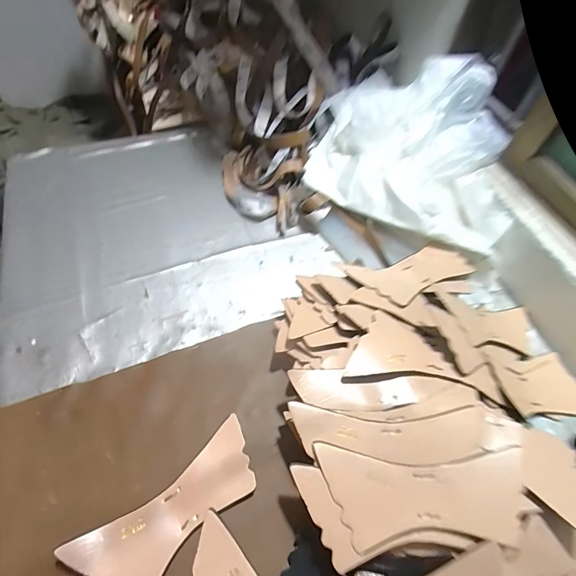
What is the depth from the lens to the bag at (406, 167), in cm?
63.9
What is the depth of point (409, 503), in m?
0.369
